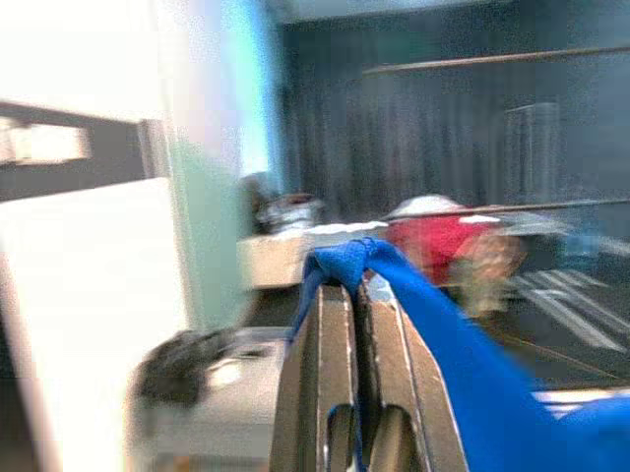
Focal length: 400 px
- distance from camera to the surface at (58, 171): 93.1 cm
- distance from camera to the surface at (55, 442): 87.1 cm
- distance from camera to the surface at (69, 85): 97.6 cm
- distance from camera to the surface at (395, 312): 8.2 cm
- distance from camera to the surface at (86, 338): 98.3 cm
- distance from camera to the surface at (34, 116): 86.8 cm
